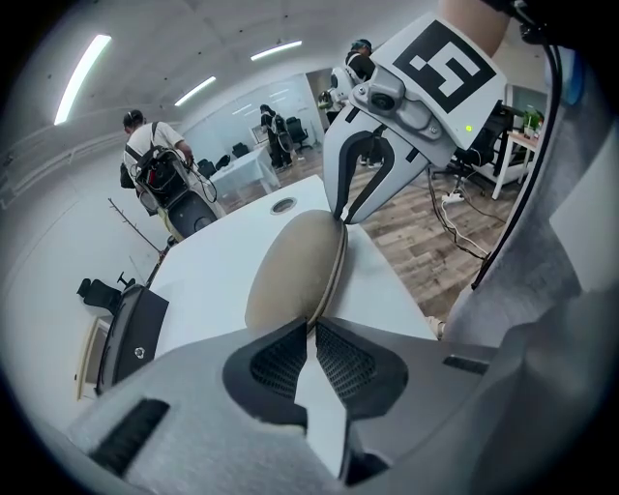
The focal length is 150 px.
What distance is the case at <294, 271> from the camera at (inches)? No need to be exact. 5
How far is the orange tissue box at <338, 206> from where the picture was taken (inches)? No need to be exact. not in view
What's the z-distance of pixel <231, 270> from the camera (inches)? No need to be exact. 9
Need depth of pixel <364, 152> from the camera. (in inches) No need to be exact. 5
